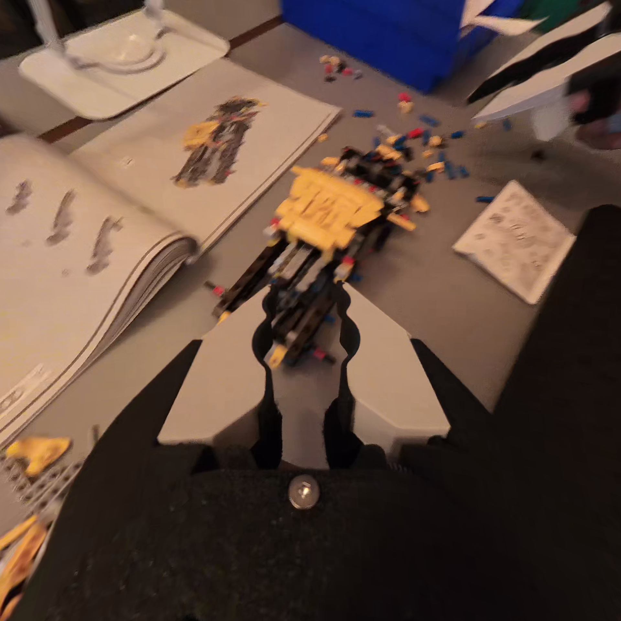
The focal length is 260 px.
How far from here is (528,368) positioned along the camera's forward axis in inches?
8.11

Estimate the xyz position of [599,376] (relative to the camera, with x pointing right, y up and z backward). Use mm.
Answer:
(218, -50, -197)

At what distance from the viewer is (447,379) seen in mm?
79

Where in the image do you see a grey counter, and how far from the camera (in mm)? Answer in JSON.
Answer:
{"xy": [420, 302], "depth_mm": 236}

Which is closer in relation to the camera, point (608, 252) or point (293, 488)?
point (293, 488)

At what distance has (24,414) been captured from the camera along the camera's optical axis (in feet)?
0.592

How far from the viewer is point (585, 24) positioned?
0.704 ft

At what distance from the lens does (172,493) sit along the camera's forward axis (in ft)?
0.162

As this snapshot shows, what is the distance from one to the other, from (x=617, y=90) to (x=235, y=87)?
38.0 cm

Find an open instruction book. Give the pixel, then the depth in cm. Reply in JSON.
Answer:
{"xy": [141, 188], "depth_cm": 26.0}

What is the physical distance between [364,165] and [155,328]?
236 mm

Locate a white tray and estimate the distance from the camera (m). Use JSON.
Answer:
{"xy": [111, 67], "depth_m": 0.325}

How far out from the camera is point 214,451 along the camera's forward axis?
0.062 metres

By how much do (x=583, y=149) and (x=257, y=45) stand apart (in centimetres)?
46.4

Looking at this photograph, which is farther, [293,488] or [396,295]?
[396,295]

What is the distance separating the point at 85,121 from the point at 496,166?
1.578 ft

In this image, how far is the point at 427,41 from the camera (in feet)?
1.019

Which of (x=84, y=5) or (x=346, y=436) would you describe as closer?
(x=346, y=436)

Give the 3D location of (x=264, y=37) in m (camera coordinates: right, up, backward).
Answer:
(-0.068, 0.407, -0.388)

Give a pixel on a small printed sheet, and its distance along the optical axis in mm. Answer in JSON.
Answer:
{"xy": [514, 242], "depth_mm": 255}

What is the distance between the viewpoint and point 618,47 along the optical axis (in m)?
0.189
